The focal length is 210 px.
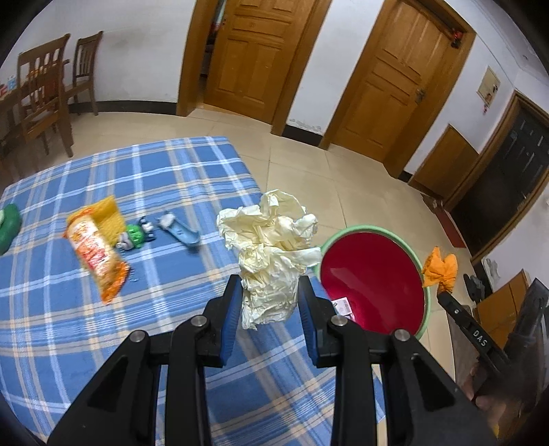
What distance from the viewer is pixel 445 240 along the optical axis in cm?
155.4

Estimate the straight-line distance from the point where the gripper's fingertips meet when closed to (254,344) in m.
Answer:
0.093

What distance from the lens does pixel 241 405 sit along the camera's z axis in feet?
0.450

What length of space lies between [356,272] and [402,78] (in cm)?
202.7

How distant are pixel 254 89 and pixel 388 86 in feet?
4.191

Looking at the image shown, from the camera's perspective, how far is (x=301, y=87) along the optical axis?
4.570 feet

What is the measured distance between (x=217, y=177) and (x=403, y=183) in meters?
2.297

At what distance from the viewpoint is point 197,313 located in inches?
7.29

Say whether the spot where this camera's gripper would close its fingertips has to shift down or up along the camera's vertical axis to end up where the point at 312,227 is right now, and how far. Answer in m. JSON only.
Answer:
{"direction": "up", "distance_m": 0.034}

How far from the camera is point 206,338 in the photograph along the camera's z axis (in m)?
0.068

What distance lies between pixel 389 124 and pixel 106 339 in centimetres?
242.0

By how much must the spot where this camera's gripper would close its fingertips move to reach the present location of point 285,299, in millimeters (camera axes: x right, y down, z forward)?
(8, 6, -16)

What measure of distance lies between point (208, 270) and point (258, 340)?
9.2cm

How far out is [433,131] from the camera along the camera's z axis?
1.479m

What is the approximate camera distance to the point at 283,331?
196mm

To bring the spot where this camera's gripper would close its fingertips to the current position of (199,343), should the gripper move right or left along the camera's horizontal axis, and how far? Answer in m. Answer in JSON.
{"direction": "left", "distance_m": 0.026}

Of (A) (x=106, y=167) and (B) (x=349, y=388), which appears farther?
(A) (x=106, y=167)

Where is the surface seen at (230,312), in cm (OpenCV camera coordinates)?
(-1.8, 3.7, 8.5)

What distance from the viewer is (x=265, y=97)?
1.680 meters

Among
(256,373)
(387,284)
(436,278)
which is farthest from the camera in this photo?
(387,284)

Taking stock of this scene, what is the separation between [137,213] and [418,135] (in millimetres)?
2286

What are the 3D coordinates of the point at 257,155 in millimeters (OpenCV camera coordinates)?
(-101, -508, 1433)

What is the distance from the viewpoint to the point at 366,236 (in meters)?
0.386

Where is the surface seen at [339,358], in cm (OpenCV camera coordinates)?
(2.4, 4.6, 6.1)

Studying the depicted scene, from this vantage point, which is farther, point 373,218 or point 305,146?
point 305,146

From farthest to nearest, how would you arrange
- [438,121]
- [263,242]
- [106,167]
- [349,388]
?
[438,121] → [106,167] → [263,242] → [349,388]
